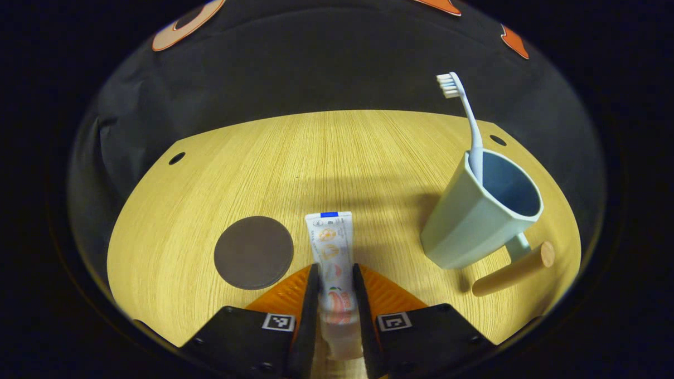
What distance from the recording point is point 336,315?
0.367 feet

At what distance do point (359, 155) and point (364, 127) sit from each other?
10.6cm

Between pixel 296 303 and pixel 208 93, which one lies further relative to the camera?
pixel 208 93

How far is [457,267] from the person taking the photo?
0.469 ft

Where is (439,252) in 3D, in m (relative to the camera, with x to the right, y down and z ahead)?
(0.100, 0.070, 0.144)

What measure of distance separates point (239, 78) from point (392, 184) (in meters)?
0.42

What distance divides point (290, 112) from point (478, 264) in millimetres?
508

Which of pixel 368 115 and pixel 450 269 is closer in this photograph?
pixel 450 269

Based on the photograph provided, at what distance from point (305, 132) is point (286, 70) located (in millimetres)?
179

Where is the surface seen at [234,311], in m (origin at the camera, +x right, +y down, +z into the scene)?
(-0.052, 0.070, 0.058)

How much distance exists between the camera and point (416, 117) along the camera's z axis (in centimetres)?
38.6

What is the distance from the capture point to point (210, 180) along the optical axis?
26.8 centimetres

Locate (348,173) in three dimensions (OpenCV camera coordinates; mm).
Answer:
(17, -27, 260)

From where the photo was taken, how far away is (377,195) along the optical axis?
0.745ft

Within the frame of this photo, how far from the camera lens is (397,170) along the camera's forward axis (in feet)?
0.85

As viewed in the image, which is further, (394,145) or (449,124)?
(449,124)

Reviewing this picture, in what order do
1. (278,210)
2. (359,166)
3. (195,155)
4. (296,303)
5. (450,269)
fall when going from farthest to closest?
(195,155)
(359,166)
(278,210)
(450,269)
(296,303)

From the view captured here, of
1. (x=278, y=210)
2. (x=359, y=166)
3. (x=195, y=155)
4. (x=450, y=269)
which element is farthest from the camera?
(x=195, y=155)

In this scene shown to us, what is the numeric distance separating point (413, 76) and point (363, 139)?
0.24 meters

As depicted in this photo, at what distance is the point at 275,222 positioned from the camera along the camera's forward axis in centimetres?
20.2

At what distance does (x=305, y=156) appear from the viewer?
293 millimetres

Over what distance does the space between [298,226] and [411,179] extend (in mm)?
173

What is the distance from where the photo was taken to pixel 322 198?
0.752 ft
